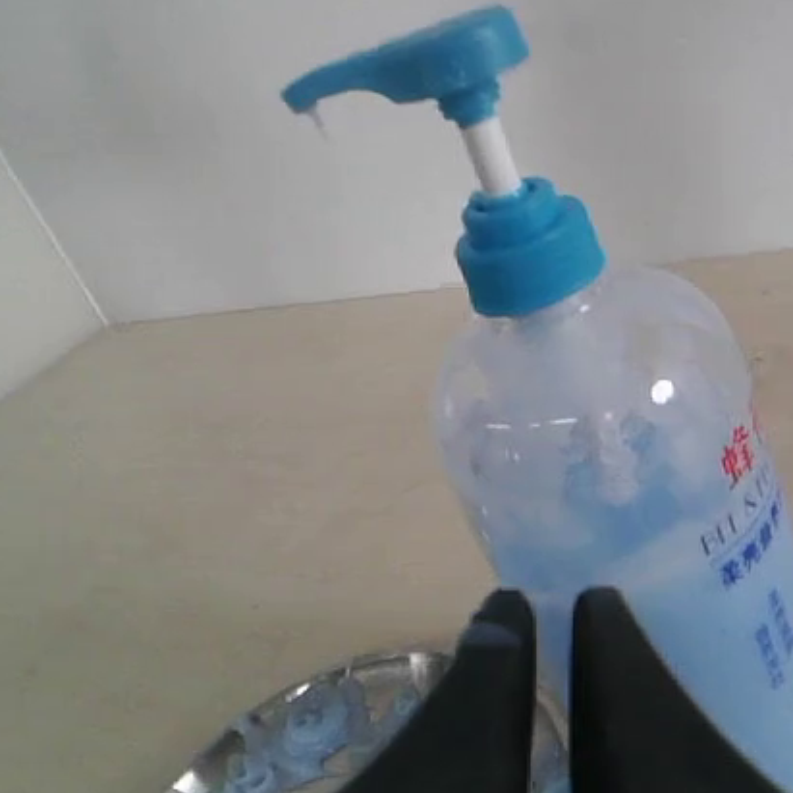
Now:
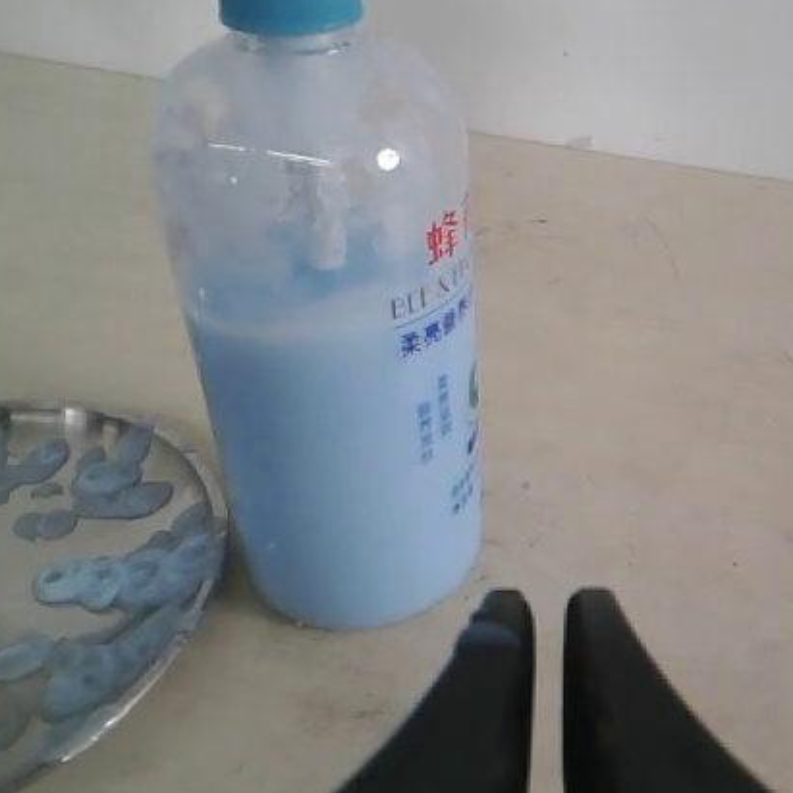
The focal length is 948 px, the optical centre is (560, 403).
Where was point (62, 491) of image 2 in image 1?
hidden
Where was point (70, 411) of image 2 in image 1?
[414, 657]
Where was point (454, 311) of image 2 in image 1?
[768, 523]
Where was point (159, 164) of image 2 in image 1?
[446, 456]
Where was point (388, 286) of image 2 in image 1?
[693, 523]
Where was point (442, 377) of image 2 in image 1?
[773, 593]
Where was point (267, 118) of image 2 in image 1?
[535, 391]
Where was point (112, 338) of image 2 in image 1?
[436, 567]
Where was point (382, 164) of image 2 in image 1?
[658, 399]
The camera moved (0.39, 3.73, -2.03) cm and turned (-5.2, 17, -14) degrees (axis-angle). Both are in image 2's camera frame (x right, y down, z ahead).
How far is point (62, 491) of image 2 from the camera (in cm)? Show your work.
In image 1: hidden, so can't triangulate
Estimated depth ≈ 37.6 cm
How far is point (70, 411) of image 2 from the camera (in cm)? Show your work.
In image 1: (414, 657)
Lens distortion: small
Corrected for the turn = (414, 657) rotated by (5.2, -17, 14) degrees = (57, 506)
Shift in y = 506 - 411 = 95 px
Pixels from centre = 506 - 403 = 103 px
Depth = (focal length · move down - pixels from centre · move ahead) / shift = (948 · 3.73 - 103 · (-2.03)) / 95 = (3536.04 - (-209.09)) / 95 = 3745.13 / 95 = 39.4 cm
